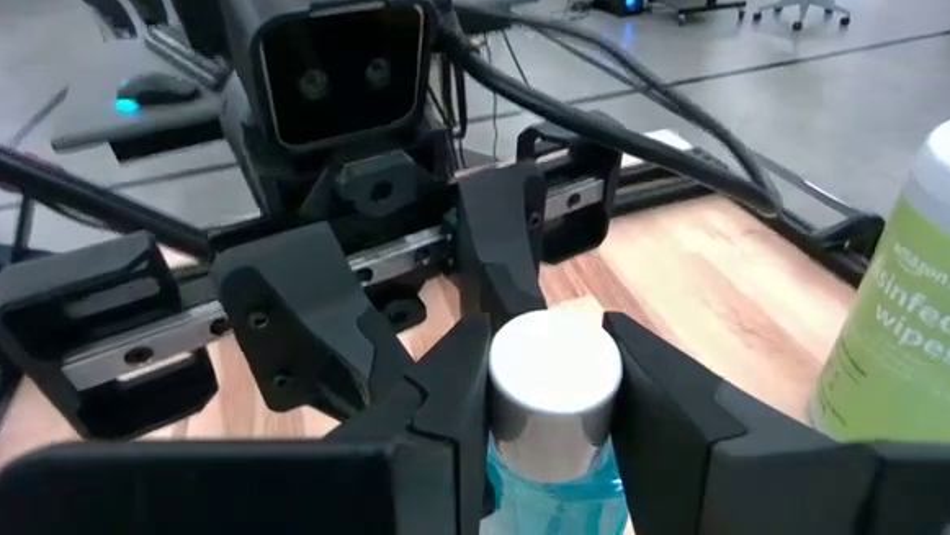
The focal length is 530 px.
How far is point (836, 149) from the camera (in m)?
2.570
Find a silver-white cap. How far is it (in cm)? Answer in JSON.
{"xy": [555, 360], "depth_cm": 8.8}
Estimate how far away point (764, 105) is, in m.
3.026
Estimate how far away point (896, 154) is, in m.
2.504
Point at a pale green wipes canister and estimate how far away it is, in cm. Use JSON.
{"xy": [918, 382], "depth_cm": 29.3}
